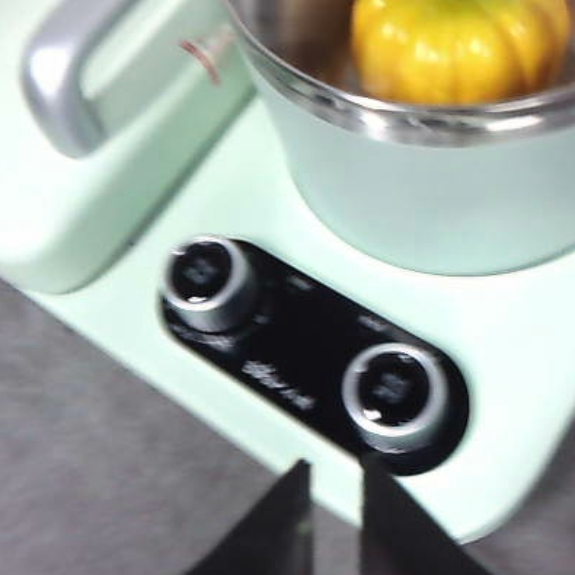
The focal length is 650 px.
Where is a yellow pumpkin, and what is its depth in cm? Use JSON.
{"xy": [435, 40], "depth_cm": 23.3}
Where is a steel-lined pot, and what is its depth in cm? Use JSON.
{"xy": [494, 187], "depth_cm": 19.8}
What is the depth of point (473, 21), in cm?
23.2
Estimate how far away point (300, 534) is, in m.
0.097
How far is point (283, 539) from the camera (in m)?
0.090
